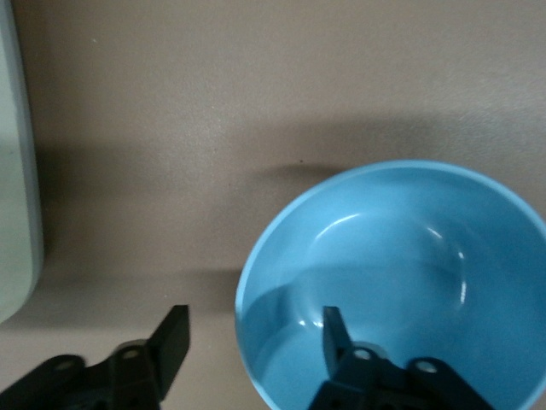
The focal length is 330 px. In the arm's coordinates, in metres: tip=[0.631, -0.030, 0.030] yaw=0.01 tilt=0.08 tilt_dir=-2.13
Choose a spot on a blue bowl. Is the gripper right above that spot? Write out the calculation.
Blue bowl: pixel (401, 273)
Spot straight below the gripper: (254, 333)
Offset right in the image: about 0.079 m
Offset up in the image: about 0.021 m
Image right, in the arm's axes = (cos(yaw), sin(yaw)) = (cos(0.01), sin(0.01)) = (1.000, 0.010)
Image up, in the arm's axes = (-sin(yaw), cos(yaw)) = (-0.010, 1.000)
Move = offset right * image right + offset up * image up = 0.079 * (1.000, 0.010) + 0.021 * (-0.010, 1.000) = (0.079, 0.022) m
New position = tip + move = (0.631, -0.030) + (0.079, 0.022) = (0.710, -0.008) m
Length of the move = sqrt(0.079^2 + 0.022^2) = 0.082 m
Lined up (within 0.02 m)? 0.082 >= 0.02, so no
